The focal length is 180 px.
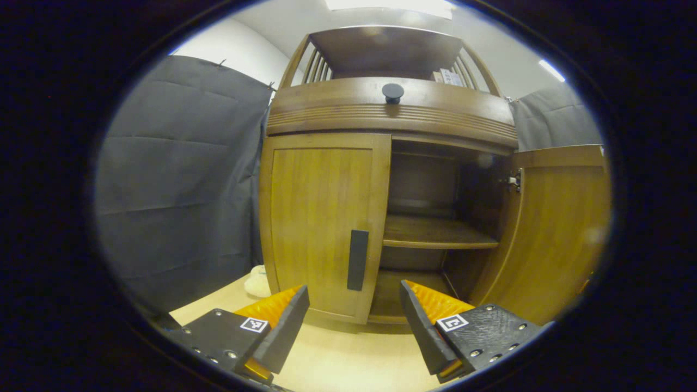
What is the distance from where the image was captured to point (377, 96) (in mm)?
290

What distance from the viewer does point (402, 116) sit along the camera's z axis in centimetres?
28.7

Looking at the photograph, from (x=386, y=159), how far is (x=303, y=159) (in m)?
0.160

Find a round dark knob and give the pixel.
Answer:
[392,92]

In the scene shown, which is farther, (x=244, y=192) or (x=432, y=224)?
(x=244, y=192)

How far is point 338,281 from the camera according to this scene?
350mm

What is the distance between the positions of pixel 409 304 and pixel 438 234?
28.7cm

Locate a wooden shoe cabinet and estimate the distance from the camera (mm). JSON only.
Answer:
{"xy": [326, 117], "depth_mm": 318}

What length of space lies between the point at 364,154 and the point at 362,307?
1.296 ft

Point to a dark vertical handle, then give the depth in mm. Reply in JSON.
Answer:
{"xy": [358, 259], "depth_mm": 304}

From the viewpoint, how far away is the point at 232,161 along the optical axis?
1.009 m

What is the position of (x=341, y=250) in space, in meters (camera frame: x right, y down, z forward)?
(-0.014, 0.118, 0.336)

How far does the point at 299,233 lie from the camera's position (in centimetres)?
35.3

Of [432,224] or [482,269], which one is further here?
[432,224]

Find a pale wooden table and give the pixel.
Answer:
(348, 359)

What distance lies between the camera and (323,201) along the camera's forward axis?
330 millimetres

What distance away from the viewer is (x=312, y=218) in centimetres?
34.0

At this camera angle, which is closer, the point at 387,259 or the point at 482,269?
the point at 482,269

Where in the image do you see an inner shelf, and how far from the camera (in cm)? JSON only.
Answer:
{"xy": [435, 234], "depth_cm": 34.8}

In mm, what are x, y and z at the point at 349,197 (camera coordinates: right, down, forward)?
(2, -4, 318)

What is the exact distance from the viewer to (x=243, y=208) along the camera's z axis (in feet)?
3.660

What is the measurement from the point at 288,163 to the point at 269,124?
134 mm
